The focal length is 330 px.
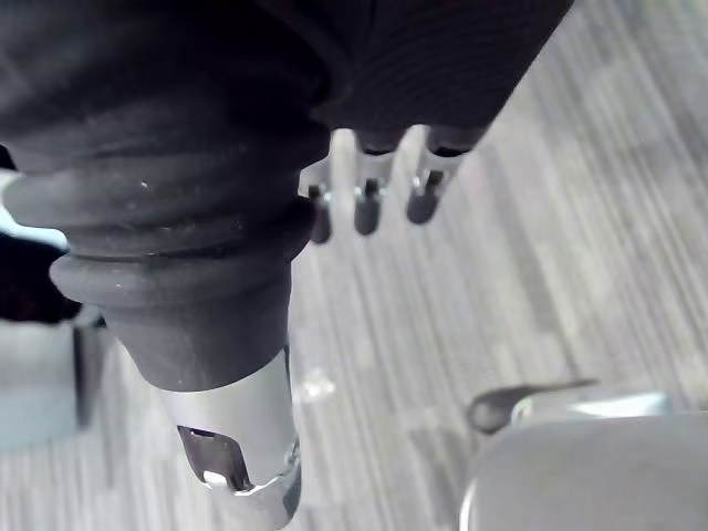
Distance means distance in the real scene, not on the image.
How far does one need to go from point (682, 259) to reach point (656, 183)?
10.6cm

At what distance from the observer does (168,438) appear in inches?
25.03

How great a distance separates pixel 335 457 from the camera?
0.52m

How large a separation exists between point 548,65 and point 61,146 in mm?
664

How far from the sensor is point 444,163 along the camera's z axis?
137mm

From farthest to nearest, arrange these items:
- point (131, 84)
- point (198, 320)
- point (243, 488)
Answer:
point (243, 488) → point (198, 320) → point (131, 84)

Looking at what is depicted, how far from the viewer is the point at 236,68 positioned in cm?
4.8

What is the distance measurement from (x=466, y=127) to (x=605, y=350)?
1.590 feet

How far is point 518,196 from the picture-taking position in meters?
0.50

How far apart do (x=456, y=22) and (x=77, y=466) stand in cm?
97.2

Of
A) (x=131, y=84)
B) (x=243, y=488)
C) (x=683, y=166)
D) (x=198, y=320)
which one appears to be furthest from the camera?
(x=683, y=166)

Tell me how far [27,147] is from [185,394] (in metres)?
0.05

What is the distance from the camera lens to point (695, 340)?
1.345 feet

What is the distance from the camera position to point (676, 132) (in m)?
0.44

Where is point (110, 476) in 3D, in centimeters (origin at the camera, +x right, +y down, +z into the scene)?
(-47.3, 39.9, 66.9)

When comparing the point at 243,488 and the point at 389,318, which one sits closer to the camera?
the point at 243,488

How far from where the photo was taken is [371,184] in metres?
0.16

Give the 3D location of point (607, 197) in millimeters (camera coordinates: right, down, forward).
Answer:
(363, -112, 461)

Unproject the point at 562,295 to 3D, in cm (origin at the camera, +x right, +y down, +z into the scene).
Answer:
(30.4, 2.5, 46.7)

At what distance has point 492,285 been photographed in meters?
0.49

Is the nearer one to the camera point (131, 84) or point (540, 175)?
point (131, 84)

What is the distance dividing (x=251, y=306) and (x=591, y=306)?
0.53m

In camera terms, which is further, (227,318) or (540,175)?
(540,175)
